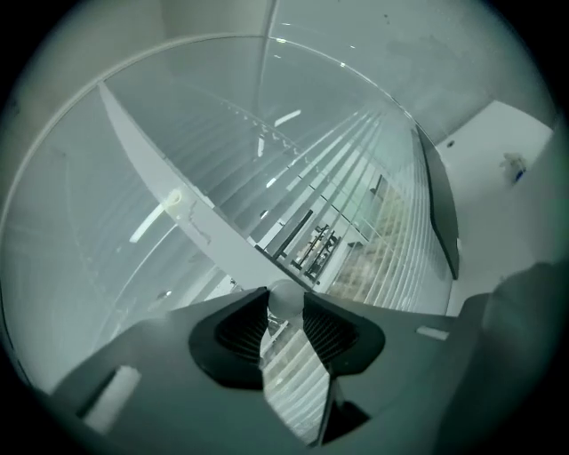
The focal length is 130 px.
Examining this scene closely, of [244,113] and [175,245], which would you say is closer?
[175,245]

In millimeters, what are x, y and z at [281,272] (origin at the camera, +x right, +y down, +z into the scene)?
(-3, 46, 127)

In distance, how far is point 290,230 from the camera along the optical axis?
0.519 ft

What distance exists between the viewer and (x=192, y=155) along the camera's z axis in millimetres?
155

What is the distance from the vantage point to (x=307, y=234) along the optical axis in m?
0.16

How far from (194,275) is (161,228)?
63mm

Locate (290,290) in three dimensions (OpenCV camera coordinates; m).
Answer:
(0.004, 0.051, 0.099)

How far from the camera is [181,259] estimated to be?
0.12 metres

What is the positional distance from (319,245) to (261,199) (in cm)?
9.3

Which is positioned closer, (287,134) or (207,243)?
(207,243)

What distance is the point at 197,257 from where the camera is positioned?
0.12m

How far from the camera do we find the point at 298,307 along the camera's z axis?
97mm

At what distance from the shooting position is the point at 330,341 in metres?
0.06

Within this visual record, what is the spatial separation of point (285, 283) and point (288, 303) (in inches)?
0.67

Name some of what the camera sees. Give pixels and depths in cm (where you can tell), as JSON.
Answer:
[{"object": "blind wand", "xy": [286, 295], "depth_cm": 9.8}, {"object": "blinds", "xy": [355, 178]}]

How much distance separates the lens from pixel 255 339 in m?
0.07

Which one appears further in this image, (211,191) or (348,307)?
(211,191)

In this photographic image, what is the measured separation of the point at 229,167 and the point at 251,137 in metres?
0.07
